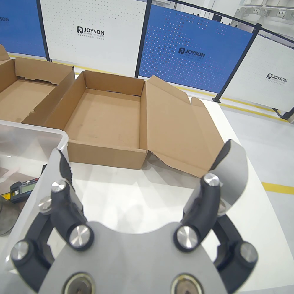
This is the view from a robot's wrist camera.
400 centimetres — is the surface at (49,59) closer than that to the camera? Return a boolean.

true

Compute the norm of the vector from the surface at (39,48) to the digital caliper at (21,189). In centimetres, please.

about 286.1 centimetres

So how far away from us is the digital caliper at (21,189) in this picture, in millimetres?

about 221 millimetres

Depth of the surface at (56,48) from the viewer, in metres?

about 2.009 metres

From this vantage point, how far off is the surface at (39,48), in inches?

about 78.3 inches

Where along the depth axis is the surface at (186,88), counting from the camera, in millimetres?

about 2446 millimetres

